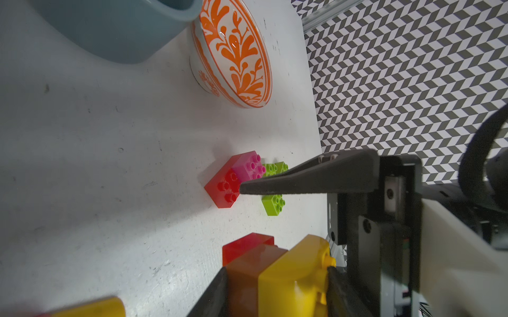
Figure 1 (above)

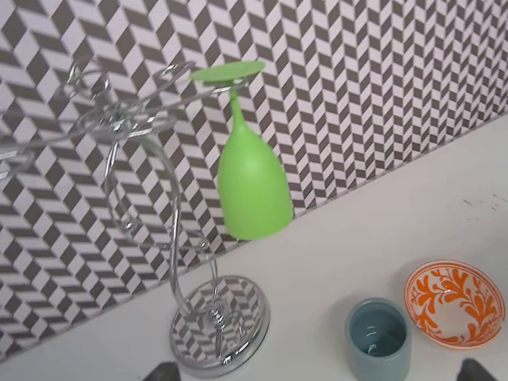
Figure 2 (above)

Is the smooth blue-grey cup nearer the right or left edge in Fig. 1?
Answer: left
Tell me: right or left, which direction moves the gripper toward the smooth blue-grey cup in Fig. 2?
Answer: right
